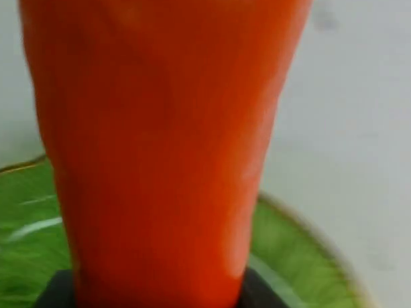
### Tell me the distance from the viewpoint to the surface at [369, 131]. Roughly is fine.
Depth: 34 centimetres.

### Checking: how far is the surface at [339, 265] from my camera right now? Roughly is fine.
The depth is 33 centimetres.

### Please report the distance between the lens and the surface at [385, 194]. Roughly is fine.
About 33 centimetres.

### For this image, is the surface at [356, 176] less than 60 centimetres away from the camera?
Yes.

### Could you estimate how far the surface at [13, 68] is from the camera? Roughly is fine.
It's about 34 centimetres away.

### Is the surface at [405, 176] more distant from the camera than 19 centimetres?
Yes.

